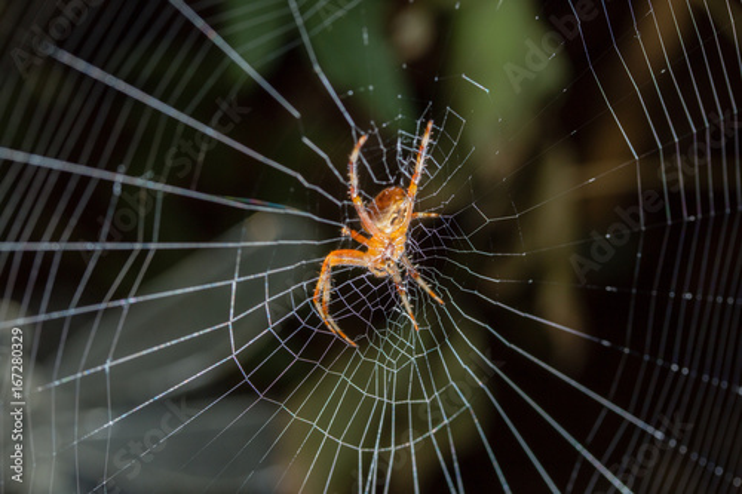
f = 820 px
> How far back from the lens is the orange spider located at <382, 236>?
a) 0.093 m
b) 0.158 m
a) 0.093 m
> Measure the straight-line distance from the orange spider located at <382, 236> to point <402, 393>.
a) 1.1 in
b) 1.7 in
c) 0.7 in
c) 0.7 in
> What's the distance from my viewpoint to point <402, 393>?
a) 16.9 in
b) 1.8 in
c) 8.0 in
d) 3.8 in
d) 3.8 in
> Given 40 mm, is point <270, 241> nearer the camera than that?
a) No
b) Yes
a) No
